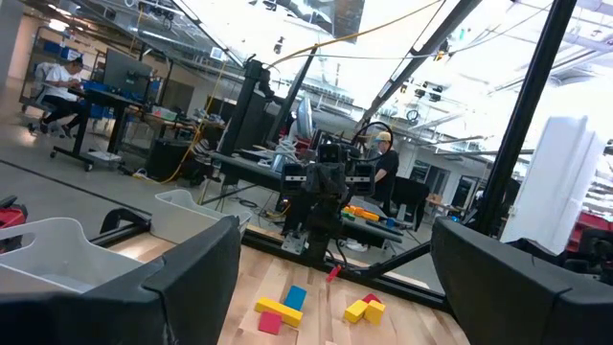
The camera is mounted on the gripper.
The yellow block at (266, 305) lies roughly 43.9cm from the fingertips.
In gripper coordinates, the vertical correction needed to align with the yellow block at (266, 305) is 31.1cm down.
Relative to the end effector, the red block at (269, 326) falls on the left.
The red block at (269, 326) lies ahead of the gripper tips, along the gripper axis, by 25.7cm.
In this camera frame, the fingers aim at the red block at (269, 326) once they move down.
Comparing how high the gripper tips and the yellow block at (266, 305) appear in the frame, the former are higher.
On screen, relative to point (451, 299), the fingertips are higher.
